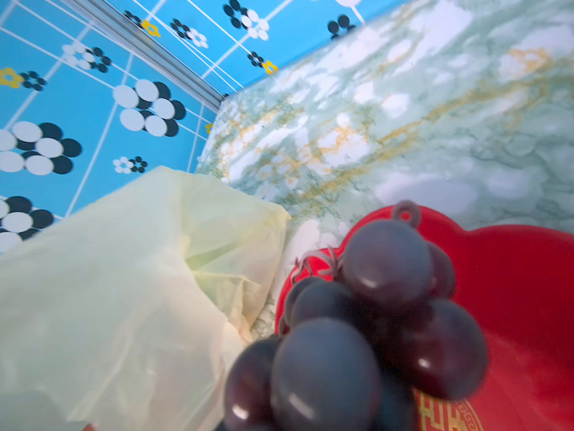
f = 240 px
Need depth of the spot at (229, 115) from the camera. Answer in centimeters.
Around 58.3 cm.

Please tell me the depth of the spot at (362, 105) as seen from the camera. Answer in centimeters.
Roughly 28.4 cm.

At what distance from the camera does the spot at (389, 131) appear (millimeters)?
About 244 mm.

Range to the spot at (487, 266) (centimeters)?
13.1 cm, roughly.

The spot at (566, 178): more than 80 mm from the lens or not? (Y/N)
Y

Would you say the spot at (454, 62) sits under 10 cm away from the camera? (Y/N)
N

